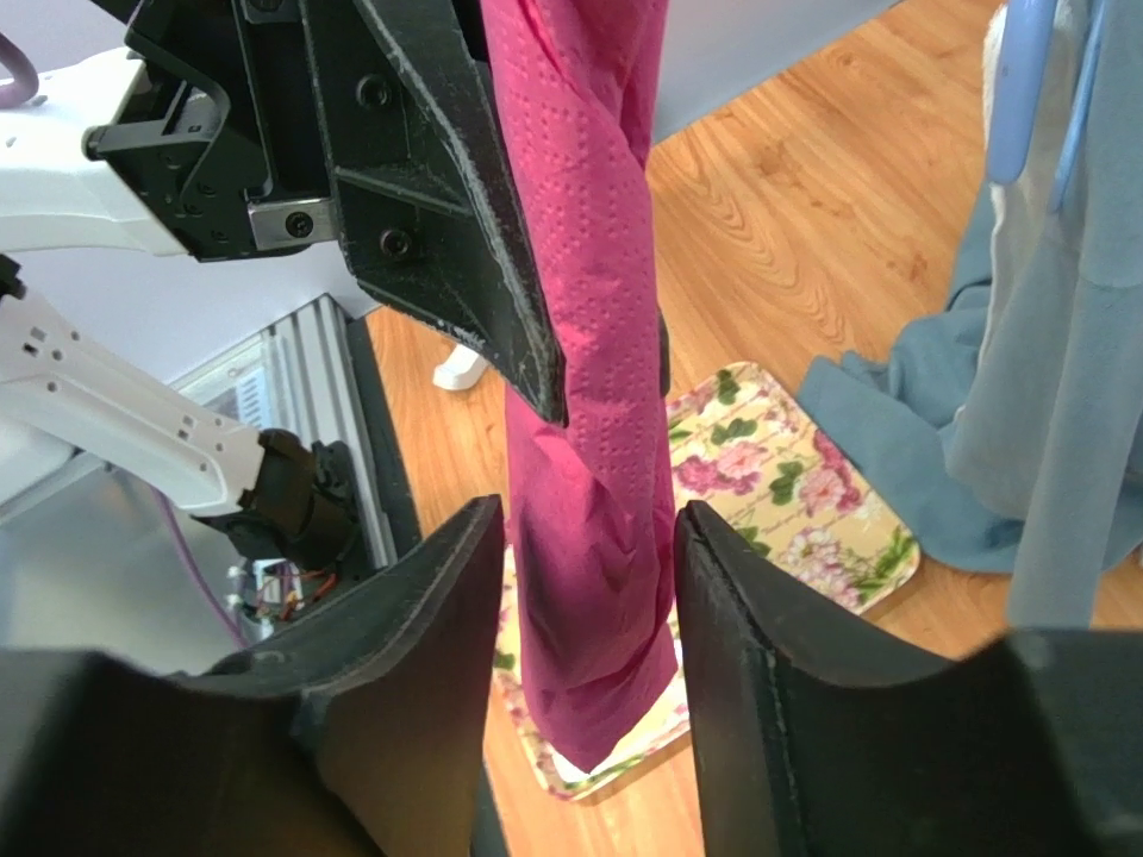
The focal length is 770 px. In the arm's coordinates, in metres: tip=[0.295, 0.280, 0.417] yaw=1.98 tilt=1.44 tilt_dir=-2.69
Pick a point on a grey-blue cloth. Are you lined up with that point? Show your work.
Grey-blue cloth: pixel (1107, 406)
Going straight down, the gripper lands at: (584, 514)
Gap right in the image: about 0.134 m
Gap up in the image: about 0.068 m
Image right, in the arm's axes = (cos(yaw), sin(yaw)) = (cos(1.98), sin(1.98)) = (-0.398, 0.917)
Image up, in the arm's axes = (-sin(yaw), cos(yaw)) = (-0.917, -0.398)
Move = gap right * image right + gap up * image up = 0.134 * (-0.398, 0.917) + 0.068 * (-0.917, -0.398) = (-0.116, 0.096) m
Goal = tip + move = (0.295, 0.280) + (-0.116, 0.096) = (0.179, 0.376) m
Distance to move = sqrt((-0.116)^2 + 0.096^2) = 0.151 m
Lined up (within 0.02 m)? 0.151 >= 0.02, so no
